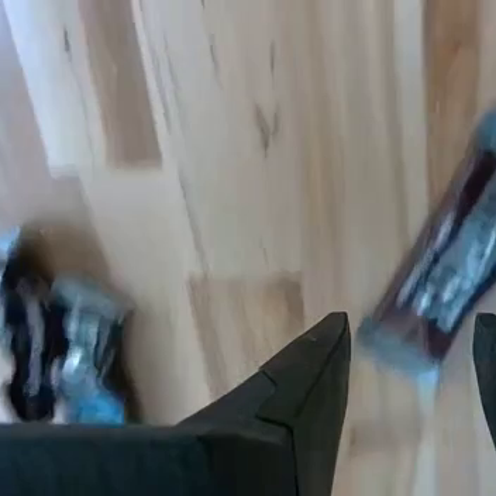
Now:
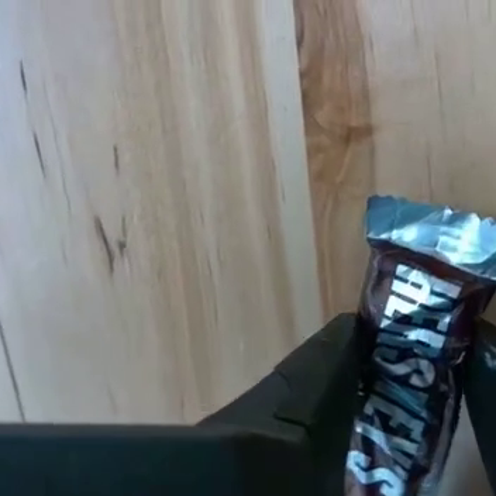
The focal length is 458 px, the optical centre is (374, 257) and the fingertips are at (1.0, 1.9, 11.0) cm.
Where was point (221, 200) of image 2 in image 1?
[352, 98]
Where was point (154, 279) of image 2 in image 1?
[297, 157]
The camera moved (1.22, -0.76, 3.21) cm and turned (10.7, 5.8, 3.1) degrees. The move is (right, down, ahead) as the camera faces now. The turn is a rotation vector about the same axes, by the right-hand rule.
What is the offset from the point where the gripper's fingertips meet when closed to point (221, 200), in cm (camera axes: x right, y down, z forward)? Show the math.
Same point in image 1: (352, 98)
Lens distortion: small
With the camera's turn undone = (352, 98) rotated by (-10.7, -5.8, -3.1) degrees = (301, 190)
Shift in x = 301 - 221 = 80 px
Pixels from centre = 301 - 374 = -73 px
Depth = (focal length * move right - pixels from centre * move ahead) / shift = (458 * 1.22 - (-73) * 3.21) / 80 = (558.76 - (-234.33)) / 80 = 793.09 / 80 = 9.9 cm
Right of the camera = (x - centre x) * depth / focal length = (221 - 374) * 9.9 / 458 = -3.3 cm
Down from the camera = (y - centre y) * depth / focal length = (200 - 257) * 9.9 / 458 = -1.2 cm
From the fingertips = (right, down, depth) - fingertips = (-3.3, -1.2, 9.9) - (1.0, 1.9, 11.0) = (-4.3, -3.1, -1.1) cm
Between the fingers? no
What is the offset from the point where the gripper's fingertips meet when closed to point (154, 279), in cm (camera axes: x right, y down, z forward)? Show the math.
Same point in image 1: (297, 157)
Lens distortion: small
With the camera's turn undone = (297, 157) rotated by (-10.7, -5.8, -3.1) degrees = (247, 248)
Shift in x = 247 - 154 = 93 px
Pixels from centre = 247 - 374 = -127 px
Depth = (focal length * move right - pixels from centre * move ahead) / shift = (458 * 1.22 - (-127) * 3.21) / 93 = (558.76 - (-407.67)) / 93 = 966.43 / 93 = 10.4 cm
Right of the camera = (x - centre x) * depth / focal length = (154 - 374) * 10.4 / 458 = -5.0 cm
Down from the camera = (y - centre y) * depth / focal length = (279 - 257) * 10.4 / 458 = 0.5 cm
From the fingertips = (right, down, depth) - fingertips = (-5.0, 0.5, 10.4) - (1.0, 1.9, 11.0) = (-6.0, -1.4, -0.6) cm
Between the fingers? no
